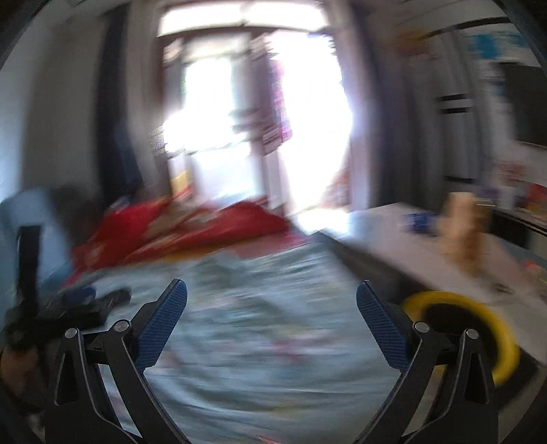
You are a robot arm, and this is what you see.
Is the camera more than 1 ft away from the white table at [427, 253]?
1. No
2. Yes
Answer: 2
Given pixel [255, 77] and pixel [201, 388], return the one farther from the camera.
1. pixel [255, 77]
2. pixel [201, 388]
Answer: 1
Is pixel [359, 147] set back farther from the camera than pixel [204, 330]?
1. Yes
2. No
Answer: 1
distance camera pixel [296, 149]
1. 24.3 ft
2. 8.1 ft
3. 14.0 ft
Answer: 2
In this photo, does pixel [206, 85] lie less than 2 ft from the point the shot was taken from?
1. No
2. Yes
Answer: 1
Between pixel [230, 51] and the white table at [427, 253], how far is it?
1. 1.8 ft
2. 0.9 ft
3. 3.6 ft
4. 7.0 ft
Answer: 4
